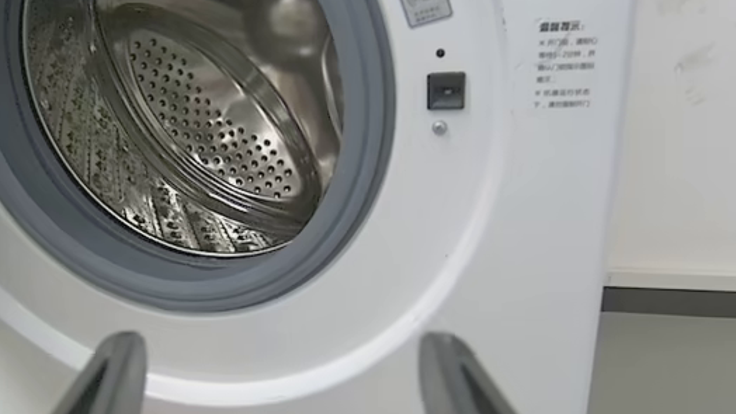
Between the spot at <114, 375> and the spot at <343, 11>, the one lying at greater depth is the spot at <343, 11>.
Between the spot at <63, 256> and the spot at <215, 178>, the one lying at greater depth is the spot at <215, 178>.
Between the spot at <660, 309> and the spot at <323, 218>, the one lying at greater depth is the spot at <660, 309>.
